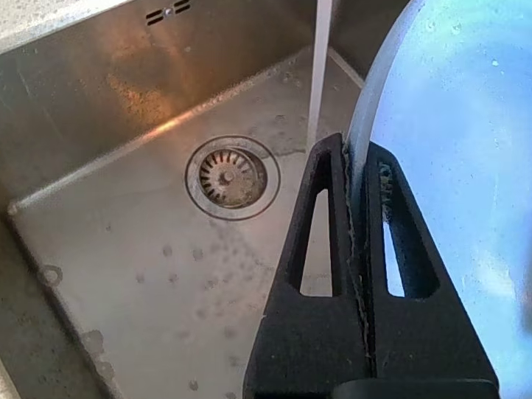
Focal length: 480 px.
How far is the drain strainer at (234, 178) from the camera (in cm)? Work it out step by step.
Physical span: about 12.0 cm
Opposite edges: (186, 178), (279, 178)
Span in the image = 279 - 186 = 93 px
Depth = focal length * physical span / span in the image = 480 * 12.0 / 93 = 61.9 cm
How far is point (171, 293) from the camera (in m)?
0.546
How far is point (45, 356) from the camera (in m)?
0.398
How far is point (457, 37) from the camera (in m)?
0.202
